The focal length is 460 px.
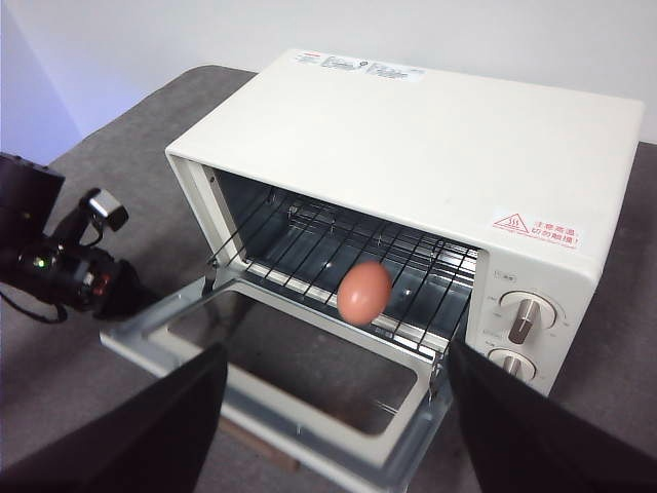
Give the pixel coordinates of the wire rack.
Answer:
(340, 253)

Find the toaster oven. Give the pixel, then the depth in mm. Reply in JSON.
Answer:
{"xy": [431, 134], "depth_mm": 387}

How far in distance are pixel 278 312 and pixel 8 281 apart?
25.8 cm

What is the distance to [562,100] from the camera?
398 millimetres

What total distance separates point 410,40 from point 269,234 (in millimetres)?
376

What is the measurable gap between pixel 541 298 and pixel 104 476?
0.290 meters

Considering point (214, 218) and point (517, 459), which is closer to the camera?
point (517, 459)

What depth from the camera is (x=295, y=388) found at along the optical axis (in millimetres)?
462

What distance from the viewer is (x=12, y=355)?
1.735 feet

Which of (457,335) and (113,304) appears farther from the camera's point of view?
(113,304)

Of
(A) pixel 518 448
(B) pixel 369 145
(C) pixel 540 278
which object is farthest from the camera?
(B) pixel 369 145

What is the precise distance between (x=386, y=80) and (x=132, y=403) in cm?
42.4

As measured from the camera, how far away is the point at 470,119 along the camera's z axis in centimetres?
39.5

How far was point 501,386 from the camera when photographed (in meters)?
0.094

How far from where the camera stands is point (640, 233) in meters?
0.547

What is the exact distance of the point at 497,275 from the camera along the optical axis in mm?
313

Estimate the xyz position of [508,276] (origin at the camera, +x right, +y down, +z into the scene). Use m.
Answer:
(0.114, 0.021, 0.308)

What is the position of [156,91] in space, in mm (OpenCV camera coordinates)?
(-366, -311, 945)

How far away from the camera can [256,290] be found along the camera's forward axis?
1.782 feet
